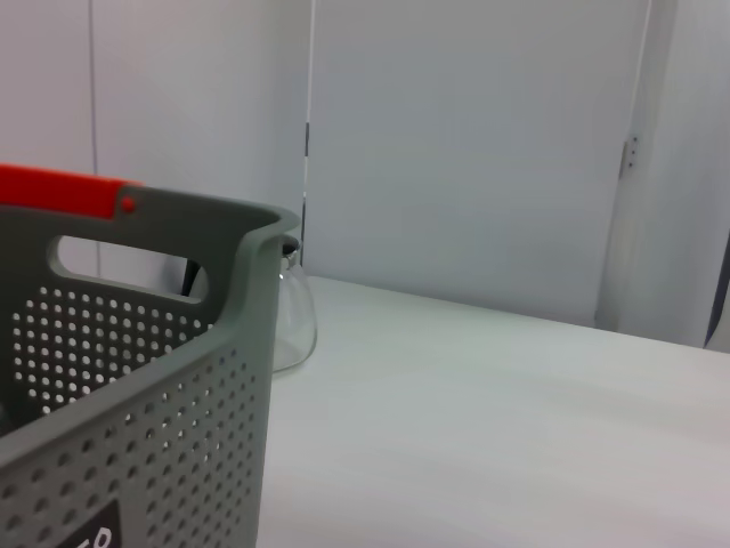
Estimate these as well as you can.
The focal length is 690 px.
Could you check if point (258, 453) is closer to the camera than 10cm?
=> No.
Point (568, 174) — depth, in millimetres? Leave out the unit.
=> 809
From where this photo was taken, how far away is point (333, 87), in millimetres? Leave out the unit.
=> 863
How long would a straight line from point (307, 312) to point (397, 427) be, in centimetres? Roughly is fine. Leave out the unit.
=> 18
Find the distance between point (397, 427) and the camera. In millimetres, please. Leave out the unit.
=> 534
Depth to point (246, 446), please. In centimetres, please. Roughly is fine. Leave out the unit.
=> 34
